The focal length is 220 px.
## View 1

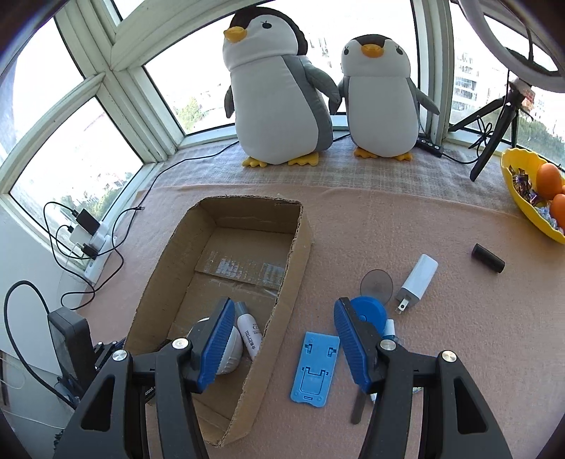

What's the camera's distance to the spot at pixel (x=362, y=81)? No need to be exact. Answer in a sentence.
The spot at pixel (x=362, y=81) appears at a camera distance of 9 in.
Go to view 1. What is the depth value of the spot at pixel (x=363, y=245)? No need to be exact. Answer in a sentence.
In camera coordinates, the spot at pixel (x=363, y=245) has a depth of 10 in.
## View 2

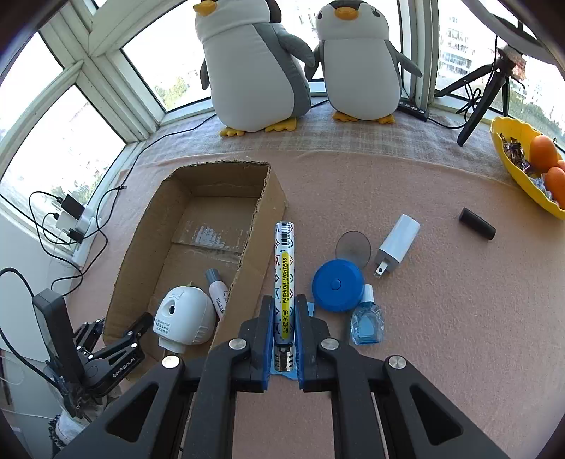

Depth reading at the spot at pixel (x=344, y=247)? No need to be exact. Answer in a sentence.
From the lens, the spot at pixel (x=344, y=247) is about 8 in away.
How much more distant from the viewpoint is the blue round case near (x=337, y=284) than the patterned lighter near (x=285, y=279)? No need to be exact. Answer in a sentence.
Compared with the patterned lighter near (x=285, y=279), the blue round case near (x=337, y=284) is farther from the lens by 3 in.
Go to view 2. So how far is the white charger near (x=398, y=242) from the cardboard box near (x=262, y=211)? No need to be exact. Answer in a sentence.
Measured in 3D, the distance from the white charger near (x=398, y=242) to the cardboard box near (x=262, y=211) is 5 in.
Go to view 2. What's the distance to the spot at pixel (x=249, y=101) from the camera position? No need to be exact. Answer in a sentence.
Along the camera's viewing axis, the spot at pixel (x=249, y=101) is 12 in out.
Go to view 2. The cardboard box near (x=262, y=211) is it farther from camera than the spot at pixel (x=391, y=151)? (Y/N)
N.
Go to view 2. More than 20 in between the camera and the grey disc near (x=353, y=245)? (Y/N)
N.
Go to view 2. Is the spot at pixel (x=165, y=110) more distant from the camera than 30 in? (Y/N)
N.
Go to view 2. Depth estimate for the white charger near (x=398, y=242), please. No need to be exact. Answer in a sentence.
The camera sees the white charger near (x=398, y=242) at a depth of 7 in.
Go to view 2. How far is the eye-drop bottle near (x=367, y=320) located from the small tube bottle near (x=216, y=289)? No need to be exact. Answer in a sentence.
The direct distance between the eye-drop bottle near (x=367, y=320) and the small tube bottle near (x=216, y=289) works out to 6 in.
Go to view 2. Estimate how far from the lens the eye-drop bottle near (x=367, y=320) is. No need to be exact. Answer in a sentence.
Relative to the camera, the eye-drop bottle near (x=367, y=320) sits at a depth of 7 in.
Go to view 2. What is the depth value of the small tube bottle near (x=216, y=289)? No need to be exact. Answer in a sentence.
Looking through the camera, the small tube bottle near (x=216, y=289) is about 8 in away.
